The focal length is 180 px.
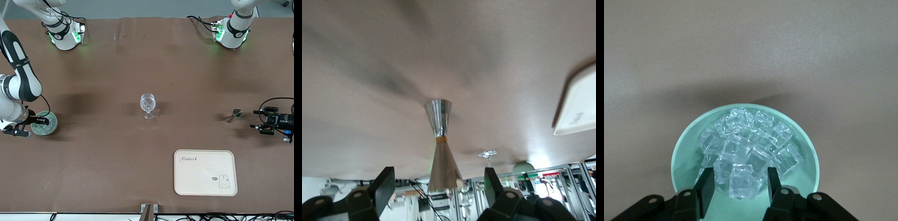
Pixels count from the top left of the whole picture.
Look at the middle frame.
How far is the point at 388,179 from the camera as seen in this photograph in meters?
0.140

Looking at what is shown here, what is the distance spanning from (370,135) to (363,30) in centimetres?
24.4

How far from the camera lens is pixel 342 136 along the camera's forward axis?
322mm

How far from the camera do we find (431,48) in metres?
0.156

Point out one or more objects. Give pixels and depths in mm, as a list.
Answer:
- jigger (439, 146): 229 mm

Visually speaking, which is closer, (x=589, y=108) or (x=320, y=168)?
(x=589, y=108)

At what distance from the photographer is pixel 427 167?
0.795 m

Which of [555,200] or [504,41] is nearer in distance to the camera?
[555,200]

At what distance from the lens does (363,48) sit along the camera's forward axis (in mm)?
146

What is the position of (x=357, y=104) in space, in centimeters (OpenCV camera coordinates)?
(-12.0, -1.0, 22.7)

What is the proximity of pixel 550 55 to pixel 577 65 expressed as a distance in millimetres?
52

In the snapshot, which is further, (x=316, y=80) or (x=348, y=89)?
(x=348, y=89)

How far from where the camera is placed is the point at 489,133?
41.4 centimetres

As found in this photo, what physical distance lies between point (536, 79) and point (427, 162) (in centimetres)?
55.1

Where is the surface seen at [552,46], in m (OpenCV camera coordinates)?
(0.099, -0.064, 0.172)

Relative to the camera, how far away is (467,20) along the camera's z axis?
0.441 feet

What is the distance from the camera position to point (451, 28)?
0.456 ft

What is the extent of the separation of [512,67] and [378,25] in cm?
13.7
